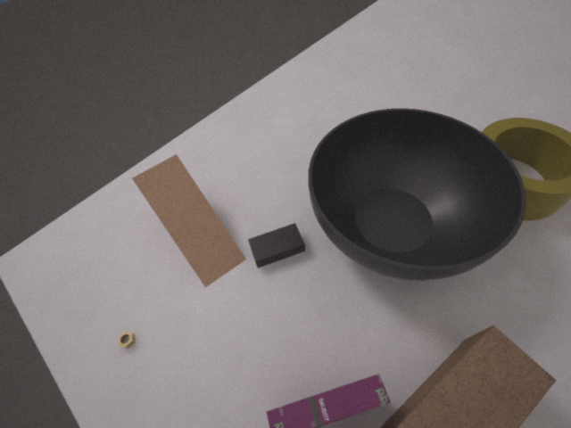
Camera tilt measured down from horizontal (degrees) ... 56
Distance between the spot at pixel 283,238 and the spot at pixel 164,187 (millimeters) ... 134
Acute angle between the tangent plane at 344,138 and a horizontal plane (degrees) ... 80
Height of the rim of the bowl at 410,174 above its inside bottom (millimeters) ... 74
